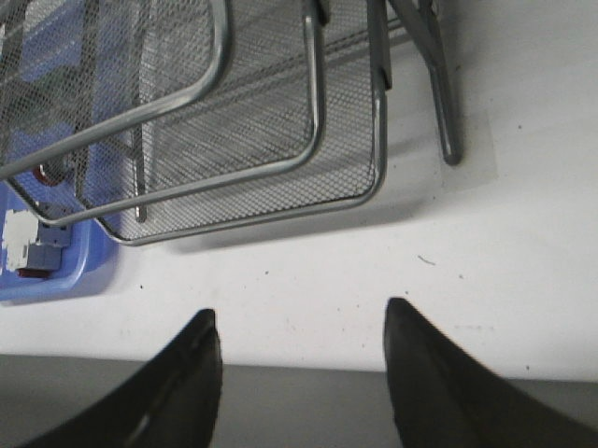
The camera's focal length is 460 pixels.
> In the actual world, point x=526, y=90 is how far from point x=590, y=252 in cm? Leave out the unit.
9.1
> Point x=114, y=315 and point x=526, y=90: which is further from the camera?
point x=114, y=315
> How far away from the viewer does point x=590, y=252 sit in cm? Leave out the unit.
22.0
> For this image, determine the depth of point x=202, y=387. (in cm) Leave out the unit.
9.2
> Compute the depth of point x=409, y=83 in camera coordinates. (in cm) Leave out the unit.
29.0
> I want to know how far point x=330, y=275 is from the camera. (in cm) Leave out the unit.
29.9
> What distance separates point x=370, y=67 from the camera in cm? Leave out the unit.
22.5
